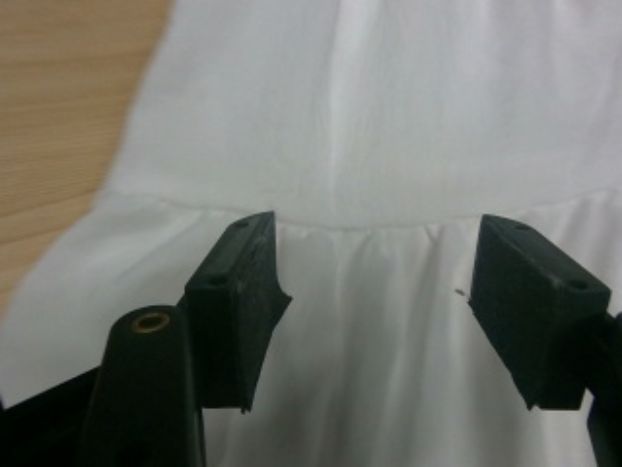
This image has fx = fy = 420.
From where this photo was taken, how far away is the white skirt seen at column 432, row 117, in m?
About 0.210 meters.
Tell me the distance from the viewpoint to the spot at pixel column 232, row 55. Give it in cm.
Around 21.7 centimeters.
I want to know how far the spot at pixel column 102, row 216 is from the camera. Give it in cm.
That's 17.0 centimeters.
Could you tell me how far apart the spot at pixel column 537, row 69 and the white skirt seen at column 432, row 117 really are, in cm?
About 7.5 centimeters apart.
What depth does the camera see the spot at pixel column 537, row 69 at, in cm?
22.6 centimeters, roughly.
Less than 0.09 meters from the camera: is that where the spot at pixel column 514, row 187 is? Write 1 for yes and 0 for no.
0
